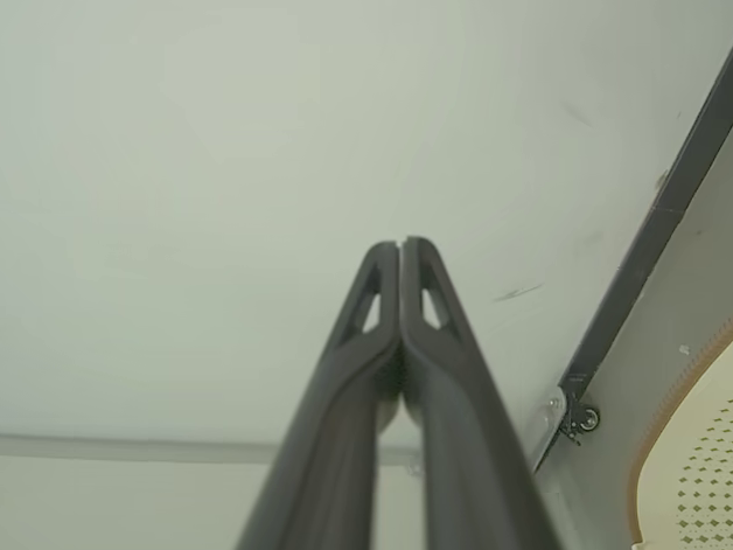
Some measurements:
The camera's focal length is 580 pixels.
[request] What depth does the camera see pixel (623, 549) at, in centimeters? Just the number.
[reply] 77.1
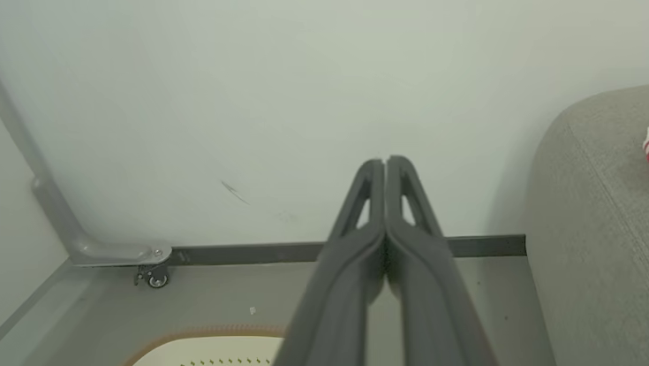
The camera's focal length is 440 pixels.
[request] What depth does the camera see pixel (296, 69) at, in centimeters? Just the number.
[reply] 62.4
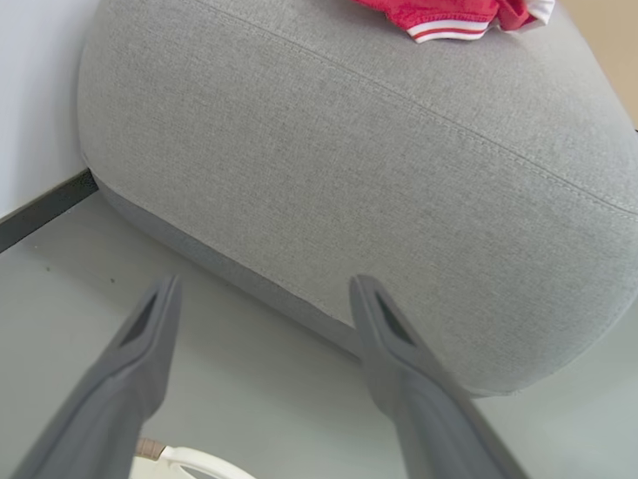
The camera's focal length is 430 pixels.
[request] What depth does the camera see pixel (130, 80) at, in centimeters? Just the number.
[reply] 36.7
